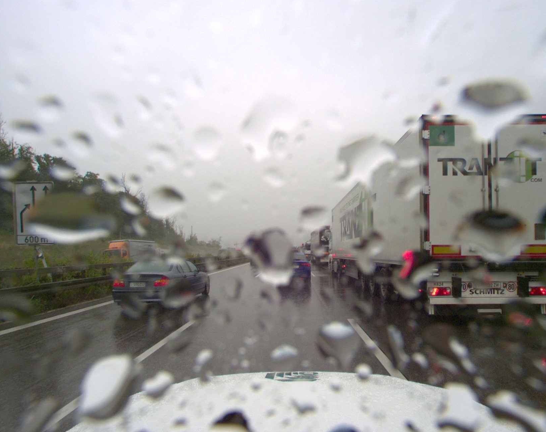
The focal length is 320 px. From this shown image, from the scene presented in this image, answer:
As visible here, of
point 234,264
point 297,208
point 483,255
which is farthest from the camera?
point 234,264

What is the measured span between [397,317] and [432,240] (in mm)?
1632

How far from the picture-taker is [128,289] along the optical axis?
782 centimetres

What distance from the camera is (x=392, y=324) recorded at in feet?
19.4

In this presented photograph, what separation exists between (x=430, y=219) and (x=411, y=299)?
5.00 feet

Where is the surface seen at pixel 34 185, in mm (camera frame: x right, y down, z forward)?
(-7580, -909, 10902)

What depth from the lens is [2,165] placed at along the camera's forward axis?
10506 millimetres

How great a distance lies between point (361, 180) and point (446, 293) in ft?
19.7

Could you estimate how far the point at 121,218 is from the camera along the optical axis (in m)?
11.7

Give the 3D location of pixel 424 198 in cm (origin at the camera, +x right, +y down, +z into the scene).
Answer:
(287, -31, 604)

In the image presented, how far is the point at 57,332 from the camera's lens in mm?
10563

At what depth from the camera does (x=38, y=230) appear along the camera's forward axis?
35.3ft

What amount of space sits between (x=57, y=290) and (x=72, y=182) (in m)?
3.52

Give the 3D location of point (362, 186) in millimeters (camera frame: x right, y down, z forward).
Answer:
(3128, -962, 11231)

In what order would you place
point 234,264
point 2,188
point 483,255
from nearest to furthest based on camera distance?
point 483,255 → point 2,188 → point 234,264

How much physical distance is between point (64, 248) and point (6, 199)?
2100 millimetres

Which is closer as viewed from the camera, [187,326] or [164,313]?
[187,326]

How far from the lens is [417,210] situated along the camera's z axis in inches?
227

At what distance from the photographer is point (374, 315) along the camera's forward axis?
5943mm

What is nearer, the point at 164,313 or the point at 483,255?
the point at 483,255

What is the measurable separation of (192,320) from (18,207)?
770 cm

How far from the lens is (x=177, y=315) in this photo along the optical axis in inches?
311
